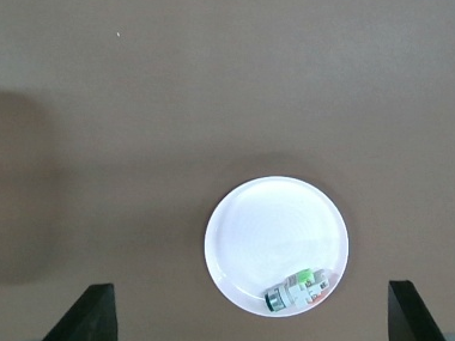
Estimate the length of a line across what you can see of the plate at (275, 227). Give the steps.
True size ≈ 18.4 cm
Edge pixels: (205, 246), (347, 246)
Size in the image = 347 − 205 = 142 px
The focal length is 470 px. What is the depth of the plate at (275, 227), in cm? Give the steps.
Depth = focal length × true size ÷ size in the image = 470 × 18.4 ÷ 142 = 60.9 cm
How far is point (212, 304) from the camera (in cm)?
61.6
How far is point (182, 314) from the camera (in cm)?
61.6
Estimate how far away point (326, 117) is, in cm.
59.9
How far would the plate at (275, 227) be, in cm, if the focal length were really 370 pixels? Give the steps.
Depth = focal length × true size ÷ size in the image = 370 × 18.4 ÷ 142 = 47.9 cm
